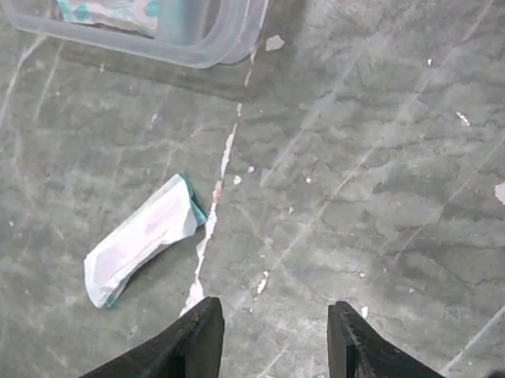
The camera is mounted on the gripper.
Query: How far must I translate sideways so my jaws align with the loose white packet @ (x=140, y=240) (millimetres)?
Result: Left 73 mm
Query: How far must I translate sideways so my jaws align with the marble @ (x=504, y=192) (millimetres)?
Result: Right 75 mm
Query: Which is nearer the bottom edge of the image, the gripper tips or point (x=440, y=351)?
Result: Point (x=440, y=351)
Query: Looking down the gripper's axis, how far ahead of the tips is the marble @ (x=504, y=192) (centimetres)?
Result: Around 3.8 cm
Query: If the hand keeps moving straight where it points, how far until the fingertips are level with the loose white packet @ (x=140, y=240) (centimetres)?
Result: Around 7.3 cm
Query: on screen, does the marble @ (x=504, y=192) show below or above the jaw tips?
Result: Above
